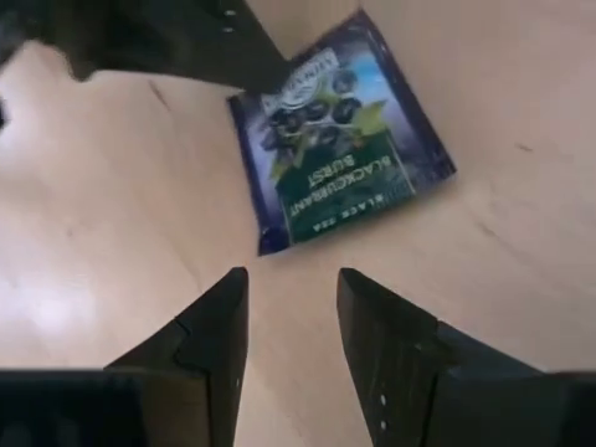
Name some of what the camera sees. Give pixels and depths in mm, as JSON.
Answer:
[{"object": "sachet", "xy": [343, 130], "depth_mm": 142}]

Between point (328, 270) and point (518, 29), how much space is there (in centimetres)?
9.3

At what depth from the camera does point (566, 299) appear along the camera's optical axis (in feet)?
0.349

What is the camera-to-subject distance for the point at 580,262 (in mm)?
107

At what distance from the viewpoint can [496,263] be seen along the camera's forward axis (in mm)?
115

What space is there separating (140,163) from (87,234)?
1.90 inches

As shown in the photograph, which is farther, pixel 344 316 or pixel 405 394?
pixel 344 316

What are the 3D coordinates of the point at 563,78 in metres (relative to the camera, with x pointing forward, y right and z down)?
(0.118, 0.073, -0.040)

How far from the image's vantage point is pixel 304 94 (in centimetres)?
15.4

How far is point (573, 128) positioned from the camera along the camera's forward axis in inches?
4.49

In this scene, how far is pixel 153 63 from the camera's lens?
154 mm

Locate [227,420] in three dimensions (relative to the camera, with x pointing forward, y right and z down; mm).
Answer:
(75, -13, 37)

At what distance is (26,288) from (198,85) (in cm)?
15.2

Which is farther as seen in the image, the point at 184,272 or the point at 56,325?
the point at 56,325

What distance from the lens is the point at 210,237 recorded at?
0.162 meters

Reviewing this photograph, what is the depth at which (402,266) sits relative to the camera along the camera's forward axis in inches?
4.95

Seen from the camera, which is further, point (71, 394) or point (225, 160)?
point (225, 160)

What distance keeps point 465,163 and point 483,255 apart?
2.8 cm
